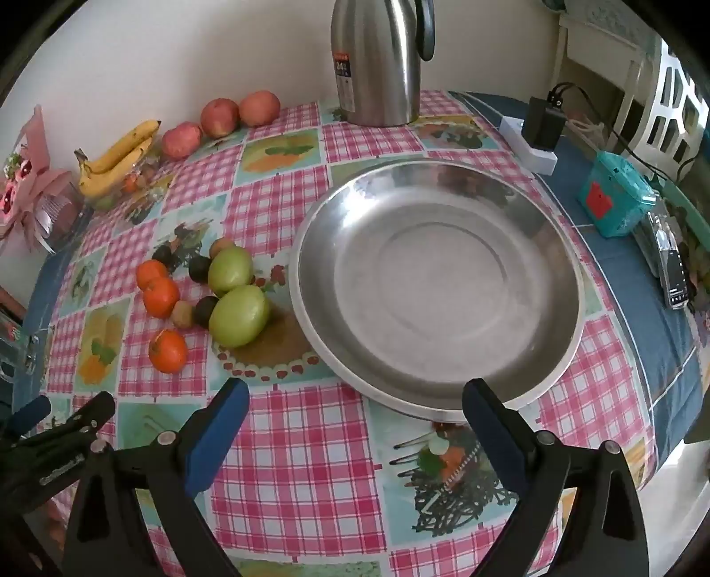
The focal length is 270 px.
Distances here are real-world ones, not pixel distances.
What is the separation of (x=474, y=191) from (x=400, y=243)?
0.096 metres

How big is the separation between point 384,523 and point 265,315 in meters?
0.165

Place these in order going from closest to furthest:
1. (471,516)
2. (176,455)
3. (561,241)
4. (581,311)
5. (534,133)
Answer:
(176,455), (471,516), (581,311), (561,241), (534,133)

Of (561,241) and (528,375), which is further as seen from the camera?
(561,241)

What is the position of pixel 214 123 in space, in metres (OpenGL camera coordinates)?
(-0.243, 0.317, -0.349)

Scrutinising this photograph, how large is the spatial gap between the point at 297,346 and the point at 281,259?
0.275ft

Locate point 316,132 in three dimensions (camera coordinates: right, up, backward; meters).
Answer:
(-0.054, 0.249, -0.333)

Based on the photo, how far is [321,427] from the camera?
0.167 metres

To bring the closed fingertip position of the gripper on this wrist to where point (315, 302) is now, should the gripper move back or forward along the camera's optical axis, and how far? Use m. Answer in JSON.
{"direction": "forward", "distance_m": 0.058}

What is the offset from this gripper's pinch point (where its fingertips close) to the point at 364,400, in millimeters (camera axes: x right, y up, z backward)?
(6, -27, -45)

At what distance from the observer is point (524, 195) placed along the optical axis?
0.203 meters

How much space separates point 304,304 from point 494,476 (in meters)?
0.173

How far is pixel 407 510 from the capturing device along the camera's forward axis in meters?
0.134

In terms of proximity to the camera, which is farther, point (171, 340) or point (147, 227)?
point (147, 227)

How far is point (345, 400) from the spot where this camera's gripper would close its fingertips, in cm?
5.4

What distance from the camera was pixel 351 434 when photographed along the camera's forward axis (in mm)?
163

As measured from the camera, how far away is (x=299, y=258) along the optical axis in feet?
0.633

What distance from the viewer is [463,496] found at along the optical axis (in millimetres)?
132

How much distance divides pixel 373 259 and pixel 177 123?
1.676 ft

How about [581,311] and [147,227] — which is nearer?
[581,311]

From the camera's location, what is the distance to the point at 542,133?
224 millimetres

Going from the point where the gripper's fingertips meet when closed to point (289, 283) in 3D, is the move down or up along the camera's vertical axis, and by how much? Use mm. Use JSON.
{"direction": "up", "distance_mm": 52}

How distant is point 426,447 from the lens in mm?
153

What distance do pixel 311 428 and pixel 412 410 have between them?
7.2cm

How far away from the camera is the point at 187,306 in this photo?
20.3 cm

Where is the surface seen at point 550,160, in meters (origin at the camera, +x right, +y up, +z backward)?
(0.255, 0.188, -0.246)

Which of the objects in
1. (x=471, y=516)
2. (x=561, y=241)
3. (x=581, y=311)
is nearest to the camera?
(x=471, y=516)
